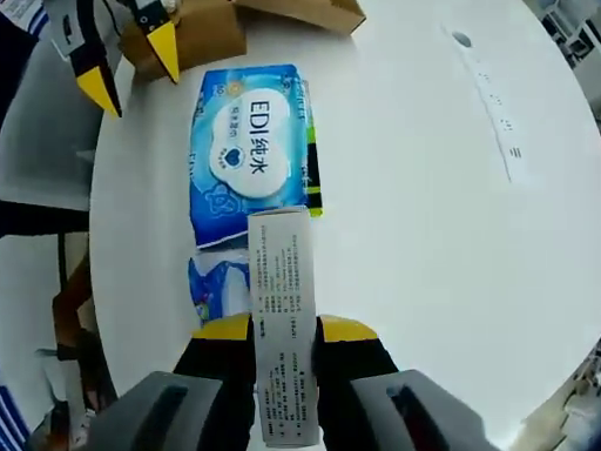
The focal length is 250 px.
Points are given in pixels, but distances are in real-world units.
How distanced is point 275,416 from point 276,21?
42.1cm

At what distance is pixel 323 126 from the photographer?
24.6cm

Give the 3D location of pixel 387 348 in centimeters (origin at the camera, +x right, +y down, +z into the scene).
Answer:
(9.1, 12.7, 22.1)

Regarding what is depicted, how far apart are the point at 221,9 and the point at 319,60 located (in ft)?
0.446

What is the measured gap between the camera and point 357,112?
247 millimetres

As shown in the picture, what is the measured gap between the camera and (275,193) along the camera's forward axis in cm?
20.5

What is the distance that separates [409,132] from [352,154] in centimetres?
7.5

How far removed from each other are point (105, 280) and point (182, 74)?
0.958 feet

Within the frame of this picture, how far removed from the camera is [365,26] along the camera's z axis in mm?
262

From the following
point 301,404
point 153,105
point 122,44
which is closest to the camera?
point 301,404

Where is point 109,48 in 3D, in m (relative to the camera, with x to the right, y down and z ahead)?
(-0.357, -0.329, 0.268)

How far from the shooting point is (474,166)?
0.781 feet

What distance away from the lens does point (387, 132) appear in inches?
9.60

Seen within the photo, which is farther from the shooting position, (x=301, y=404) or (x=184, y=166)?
(x=184, y=166)

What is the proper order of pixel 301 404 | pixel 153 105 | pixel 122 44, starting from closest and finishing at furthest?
1. pixel 301 404
2. pixel 122 44
3. pixel 153 105

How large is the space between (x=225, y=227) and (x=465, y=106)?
0.327 meters

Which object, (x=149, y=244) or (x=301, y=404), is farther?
(x=149, y=244)

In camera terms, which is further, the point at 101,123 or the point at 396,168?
the point at 101,123

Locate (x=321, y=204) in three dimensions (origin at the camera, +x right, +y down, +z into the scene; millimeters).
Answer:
(20, -20, 236)

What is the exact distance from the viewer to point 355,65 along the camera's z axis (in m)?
0.254

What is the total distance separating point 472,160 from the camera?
23.9cm

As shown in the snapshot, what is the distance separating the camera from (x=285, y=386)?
92 mm

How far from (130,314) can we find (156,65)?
320mm
